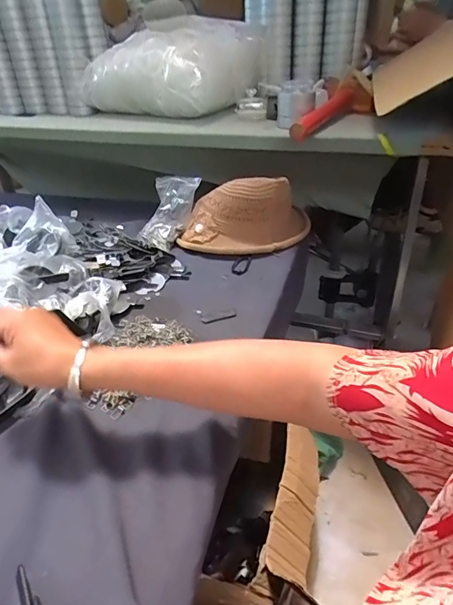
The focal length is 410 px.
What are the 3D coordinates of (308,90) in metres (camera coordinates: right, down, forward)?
(0.145, -0.374, 0.721)

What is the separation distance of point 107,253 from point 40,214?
0.12m

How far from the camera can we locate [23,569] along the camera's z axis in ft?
1.09

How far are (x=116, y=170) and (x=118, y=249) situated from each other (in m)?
0.38

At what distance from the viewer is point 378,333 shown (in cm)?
106.4

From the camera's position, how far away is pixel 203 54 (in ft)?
2.59

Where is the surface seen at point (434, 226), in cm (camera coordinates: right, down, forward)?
(68.6, -25.0, 134.5)

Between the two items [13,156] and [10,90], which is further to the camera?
[13,156]

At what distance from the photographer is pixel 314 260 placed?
117.1 centimetres

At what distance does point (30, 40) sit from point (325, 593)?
1265mm

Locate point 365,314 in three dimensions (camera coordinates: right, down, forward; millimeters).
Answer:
(417, 36, 1222)

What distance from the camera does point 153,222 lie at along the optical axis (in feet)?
2.59

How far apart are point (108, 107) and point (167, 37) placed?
20.8cm

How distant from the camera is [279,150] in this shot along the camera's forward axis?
0.73 meters

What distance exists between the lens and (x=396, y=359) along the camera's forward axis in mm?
289

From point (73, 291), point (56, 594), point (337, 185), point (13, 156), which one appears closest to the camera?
point (56, 594)

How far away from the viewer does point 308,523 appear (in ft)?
2.19

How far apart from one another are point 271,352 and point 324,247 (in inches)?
56.09

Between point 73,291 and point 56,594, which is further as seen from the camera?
point 73,291

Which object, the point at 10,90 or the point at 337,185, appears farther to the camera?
the point at 10,90

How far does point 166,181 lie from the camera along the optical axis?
32.03 inches

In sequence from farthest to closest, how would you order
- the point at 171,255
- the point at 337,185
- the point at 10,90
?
the point at 10,90, the point at 337,185, the point at 171,255

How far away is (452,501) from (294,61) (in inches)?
36.24
